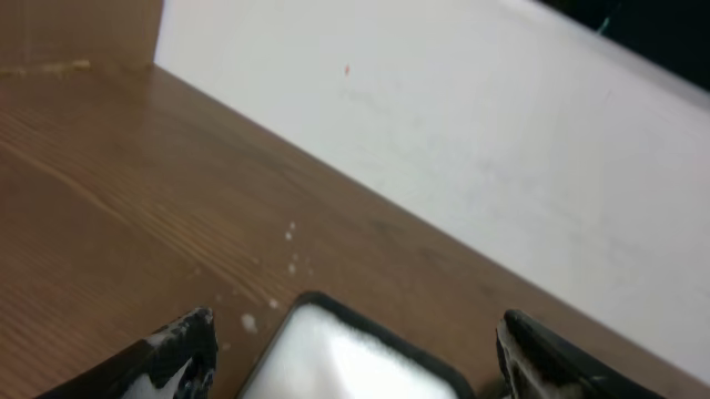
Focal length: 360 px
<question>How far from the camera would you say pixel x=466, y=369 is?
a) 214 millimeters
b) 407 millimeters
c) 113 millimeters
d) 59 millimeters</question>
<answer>b) 407 millimeters</answer>
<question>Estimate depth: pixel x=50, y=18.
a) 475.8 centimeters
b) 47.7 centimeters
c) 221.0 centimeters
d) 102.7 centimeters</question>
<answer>b) 47.7 centimeters</answer>
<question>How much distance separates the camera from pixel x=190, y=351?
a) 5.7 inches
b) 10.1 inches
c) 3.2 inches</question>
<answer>c) 3.2 inches</answer>
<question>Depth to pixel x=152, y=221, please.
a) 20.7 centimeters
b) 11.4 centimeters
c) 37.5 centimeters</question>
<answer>c) 37.5 centimeters</answer>
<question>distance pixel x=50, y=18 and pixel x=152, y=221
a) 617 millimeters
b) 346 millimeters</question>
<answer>b) 346 millimeters</answer>
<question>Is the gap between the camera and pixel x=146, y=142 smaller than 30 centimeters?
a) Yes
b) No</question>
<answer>b) No</answer>
